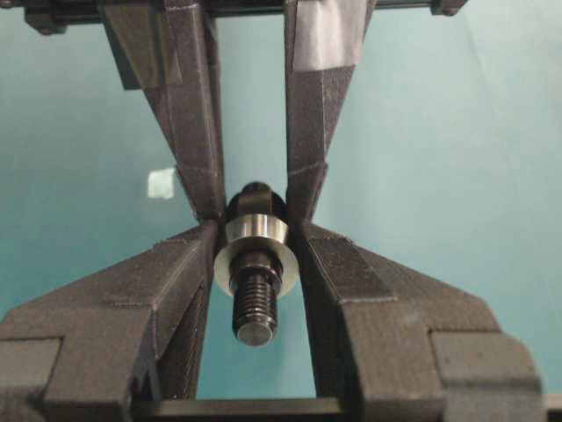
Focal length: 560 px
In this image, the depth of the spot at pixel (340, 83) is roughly 12 cm.
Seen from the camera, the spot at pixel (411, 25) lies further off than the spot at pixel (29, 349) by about 20 cm.
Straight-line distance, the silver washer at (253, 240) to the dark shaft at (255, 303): 2 cm.
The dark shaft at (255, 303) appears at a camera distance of 13 cm.
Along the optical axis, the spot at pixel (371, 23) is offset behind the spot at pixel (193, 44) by 16 cm.
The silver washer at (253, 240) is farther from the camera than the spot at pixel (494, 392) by 8 cm.
